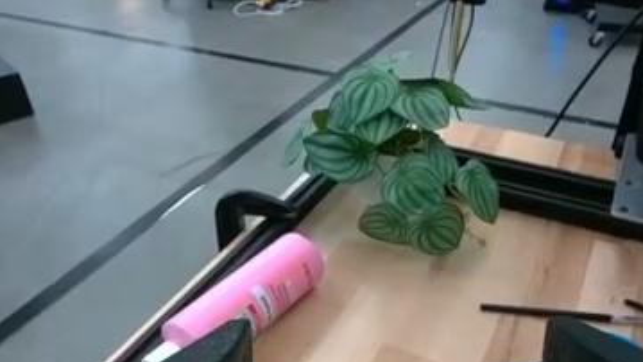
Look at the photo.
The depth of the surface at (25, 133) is 2.8 m.
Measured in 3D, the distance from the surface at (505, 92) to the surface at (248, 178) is 1.5 m.
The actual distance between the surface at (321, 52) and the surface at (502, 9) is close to 1.5 m.
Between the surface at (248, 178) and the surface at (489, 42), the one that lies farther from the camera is the surface at (489, 42).
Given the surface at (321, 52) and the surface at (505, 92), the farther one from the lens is the surface at (321, 52).
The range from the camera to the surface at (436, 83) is 0.5 m.
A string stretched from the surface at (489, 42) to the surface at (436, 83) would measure 3.3 m.
